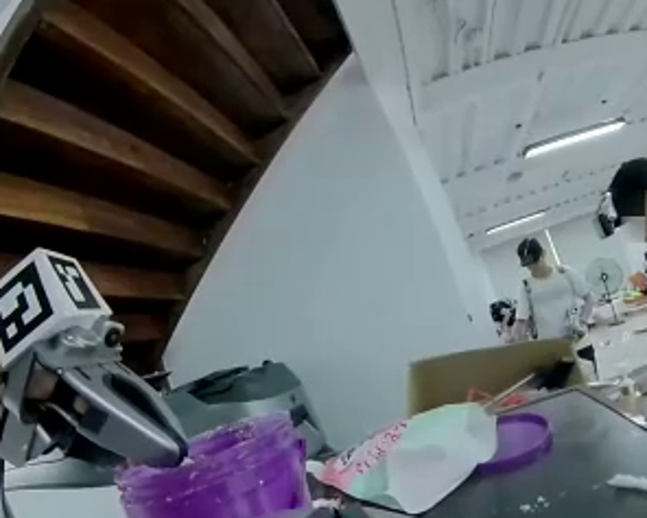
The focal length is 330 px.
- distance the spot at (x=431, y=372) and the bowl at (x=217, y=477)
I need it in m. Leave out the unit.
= 0.901
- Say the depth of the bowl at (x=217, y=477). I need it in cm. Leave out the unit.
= 18.6
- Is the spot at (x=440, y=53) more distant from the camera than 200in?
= no
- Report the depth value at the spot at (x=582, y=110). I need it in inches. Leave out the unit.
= 113.9
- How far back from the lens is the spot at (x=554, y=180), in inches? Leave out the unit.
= 166.0
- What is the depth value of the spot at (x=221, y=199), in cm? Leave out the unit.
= 173.5
